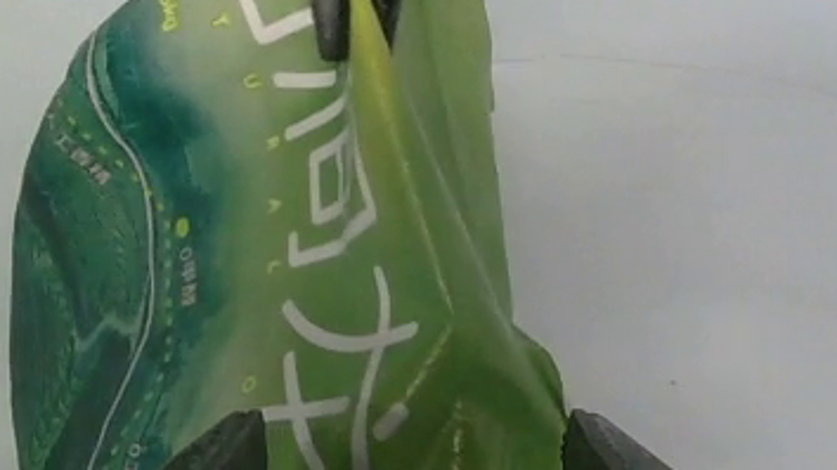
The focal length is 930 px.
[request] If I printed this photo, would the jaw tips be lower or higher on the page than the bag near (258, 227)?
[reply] lower
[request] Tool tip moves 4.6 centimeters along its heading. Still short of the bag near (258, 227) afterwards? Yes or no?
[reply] yes
